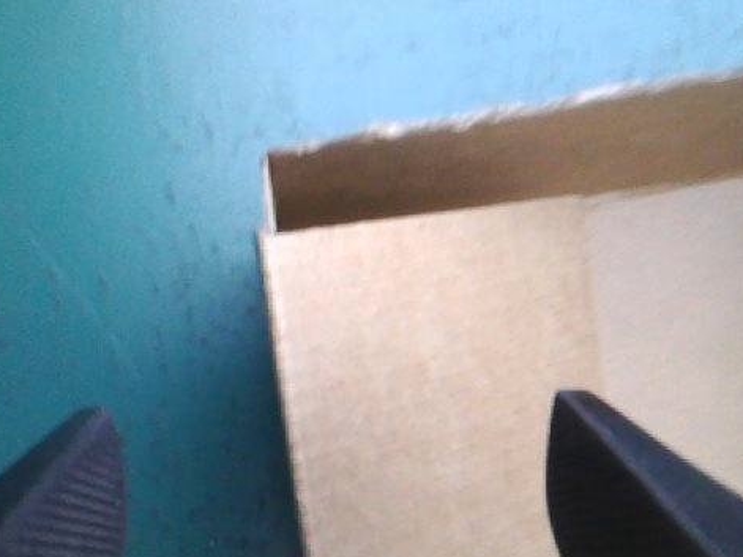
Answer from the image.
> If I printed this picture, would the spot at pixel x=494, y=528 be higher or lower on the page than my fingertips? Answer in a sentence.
The spot at pixel x=494, y=528 is lower in the picture.
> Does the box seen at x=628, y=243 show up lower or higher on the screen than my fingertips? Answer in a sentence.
The box seen at x=628, y=243 is higher in the 2D image.
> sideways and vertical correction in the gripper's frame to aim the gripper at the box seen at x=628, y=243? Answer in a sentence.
To center the box seen at x=628, y=243 on the tool axis, the gripper moves 107 millimeters right and 24 millimeters down.
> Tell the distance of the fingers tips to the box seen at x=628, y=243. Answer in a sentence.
The straight-line distance between the gripper tips and the box seen at x=628, y=243 is 193 millimeters.
